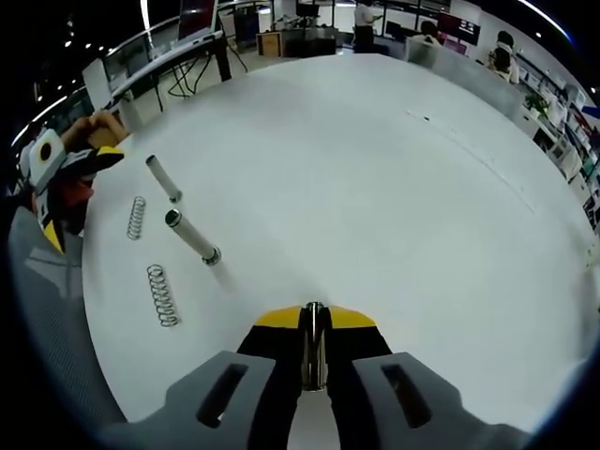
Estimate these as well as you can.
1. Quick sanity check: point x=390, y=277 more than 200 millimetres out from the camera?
No.
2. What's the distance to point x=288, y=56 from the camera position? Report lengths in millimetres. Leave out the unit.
3230
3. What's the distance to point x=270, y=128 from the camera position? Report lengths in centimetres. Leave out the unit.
24.5
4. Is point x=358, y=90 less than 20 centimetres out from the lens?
No.
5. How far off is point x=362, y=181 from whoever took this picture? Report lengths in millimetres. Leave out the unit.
183
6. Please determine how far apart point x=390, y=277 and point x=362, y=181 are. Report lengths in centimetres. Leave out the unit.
9.5
